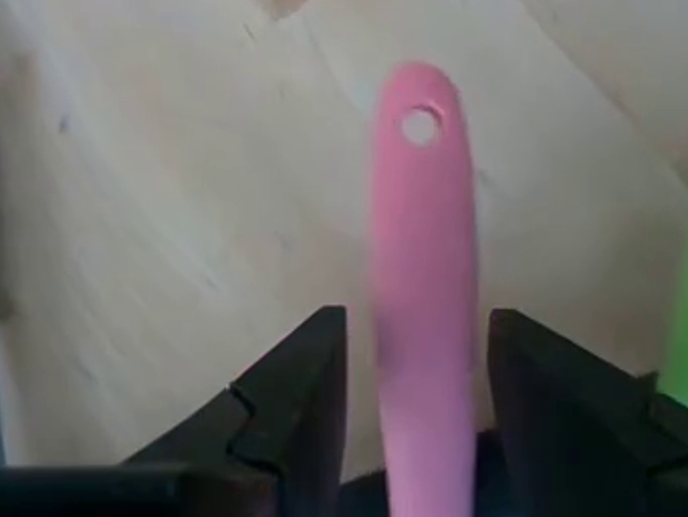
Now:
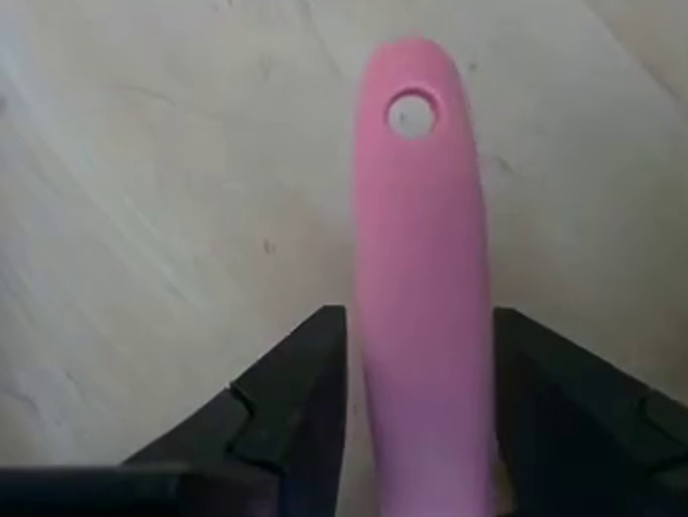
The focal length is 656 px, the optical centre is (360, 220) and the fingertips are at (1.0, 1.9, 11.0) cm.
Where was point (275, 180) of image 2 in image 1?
[289, 184]
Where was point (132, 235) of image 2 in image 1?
[171, 233]
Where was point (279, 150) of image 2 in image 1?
[292, 159]
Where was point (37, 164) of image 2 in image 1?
[94, 174]
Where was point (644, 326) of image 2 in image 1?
[597, 307]
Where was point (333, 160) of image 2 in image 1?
[338, 167]
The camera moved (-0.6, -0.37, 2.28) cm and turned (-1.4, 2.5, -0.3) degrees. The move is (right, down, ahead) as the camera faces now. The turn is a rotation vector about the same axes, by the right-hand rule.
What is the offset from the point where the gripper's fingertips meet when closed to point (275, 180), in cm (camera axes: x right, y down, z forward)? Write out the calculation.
Same point in image 1: (289, 184)
Lens distortion: small
Without the rotation = (289, 184) rotated by (1.4, -2.5, 0.3) degrees = (260, 167)
Disparity in x = 260 − 275 = -15 px
Pixels from centre = 260 − 360 = -100 px
Depth = (focal length × move right − pixels from centre × move ahead) / disparity = (656 × (-0.6) − (-100) × 2.28) / (-15) = (-393.6 − (-228)) / (-15) = -165.6 / (-15) = 11.0 cm
Right of the camera = (x − centre x) × depth / focal length = (275 − 360) × 11.0 / 656 = -1.4 cm
Down from the camera = (y − centre y) × depth / focal length = (180 − 220) × 11.0 / 656 = -0.7 cm
Offset = (right, down, depth) − fingertips = (-1.4, -0.7, 11.0) − (1.0, 1.9, 11.0) = (-2.4, -2.6, 0.0) cm
Is that point where the fingertips would close? no
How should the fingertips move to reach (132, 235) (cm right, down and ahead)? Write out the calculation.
Same point in image 1: (171, 233)
Lens distortion: small
Without the rotation = (171, 233) rotated by (1.4, -2.5, 0.3) degrees = (140, 216)
Disparity in y = 216 − 235 = -19 px
Pixels from centre = 216 − 220 = -4 px
Depth = (focal length × move down − pixels from centre × move ahead) / disparity = (656 × (-0.37) − (-4) × 2.28) / (-19) = (-242.72 − (-9.12)) / (-19) = -233.6 / (-19) = 12.3 cm
Right of the camera = (x − centre x) × depth / focal length = (132 − 360) × 12.3 / 656 = -4.3 cm
Down from the camera = (y − centre y) × depth / focal length = (235 − 220) × 12.3 / 656 = 0.3 cm
Offset = (right, down, depth) − fingertips = (-4.3, 0.3, 12.3) − (1.0, 1.9, 11.0) = (-5.3, -1.6, 1.3) cm
Is that point where the fingertips would close? no
